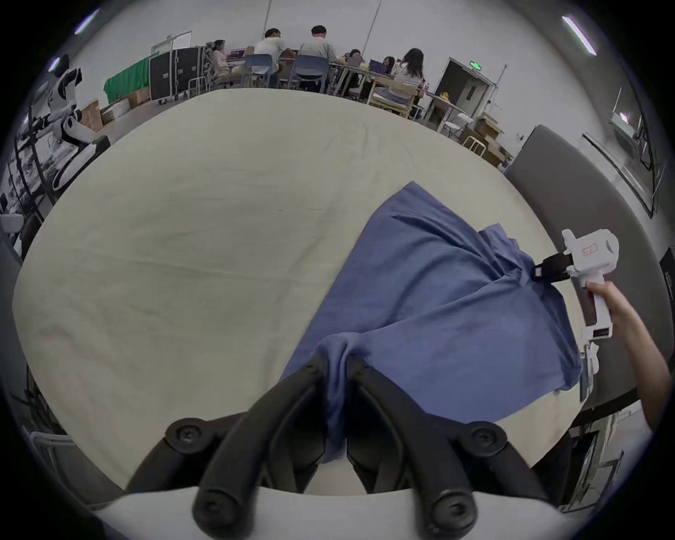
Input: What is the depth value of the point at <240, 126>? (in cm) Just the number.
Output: 39.1
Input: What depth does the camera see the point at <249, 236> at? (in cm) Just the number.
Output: 21.9
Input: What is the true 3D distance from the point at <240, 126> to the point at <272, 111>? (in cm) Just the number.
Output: 17.9
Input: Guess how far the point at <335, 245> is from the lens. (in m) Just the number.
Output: 0.240
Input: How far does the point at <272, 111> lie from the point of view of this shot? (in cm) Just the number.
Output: 49.2
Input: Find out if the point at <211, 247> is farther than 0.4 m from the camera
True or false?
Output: false
